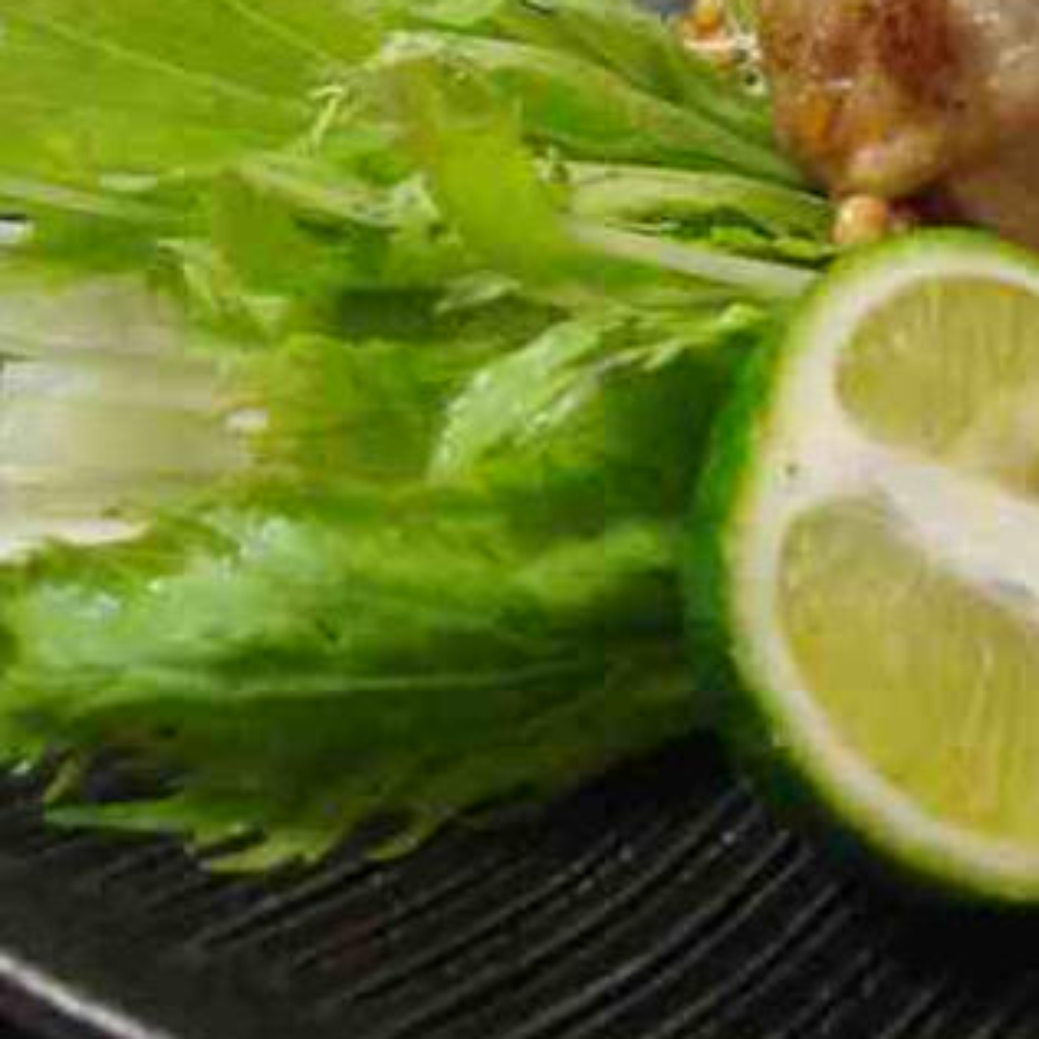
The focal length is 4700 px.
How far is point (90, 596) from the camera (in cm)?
28.1
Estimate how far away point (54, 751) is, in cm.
28.1
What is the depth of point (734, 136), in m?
0.332
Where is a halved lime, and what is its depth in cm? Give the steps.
Position in the image: (971, 570)
Edges: (905, 241), (1030, 899)
Apparent size = √((1030 − 905)² + (899 − 241)²) = 670 px
True size ≈ 4.0 cm
Depth = focal length × true size / apparent size = 4700 × 4.0 / 670 = 28.1 cm
